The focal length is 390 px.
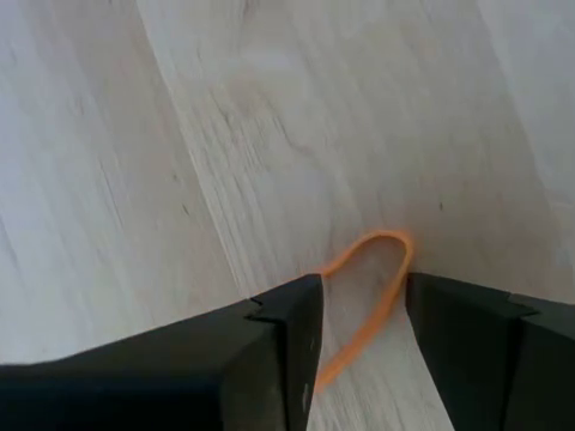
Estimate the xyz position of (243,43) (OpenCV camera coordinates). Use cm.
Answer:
(-1.2, -4.8, 11.0)

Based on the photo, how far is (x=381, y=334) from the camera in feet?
0.340

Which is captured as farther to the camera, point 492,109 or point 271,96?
point 271,96

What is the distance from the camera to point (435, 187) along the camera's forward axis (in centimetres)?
9.4

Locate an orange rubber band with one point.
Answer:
(358,298)

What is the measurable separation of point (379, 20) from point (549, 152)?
0.171 feet

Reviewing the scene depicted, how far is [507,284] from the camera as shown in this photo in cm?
9.0

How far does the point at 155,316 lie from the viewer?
0.132 metres

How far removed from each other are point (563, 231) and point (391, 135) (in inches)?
1.85

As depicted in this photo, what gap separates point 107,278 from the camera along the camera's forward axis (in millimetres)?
138

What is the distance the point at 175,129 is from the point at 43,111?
5.3 cm

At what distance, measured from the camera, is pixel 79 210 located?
0.139 metres

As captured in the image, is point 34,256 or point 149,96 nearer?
point 149,96

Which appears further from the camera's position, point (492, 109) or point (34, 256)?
point (34, 256)

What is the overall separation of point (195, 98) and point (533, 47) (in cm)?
9.0

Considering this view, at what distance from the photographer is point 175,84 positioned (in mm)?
119

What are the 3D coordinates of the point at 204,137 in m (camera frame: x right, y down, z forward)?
(-0.024, -0.023, 0.118)

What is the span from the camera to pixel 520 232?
0.288 ft
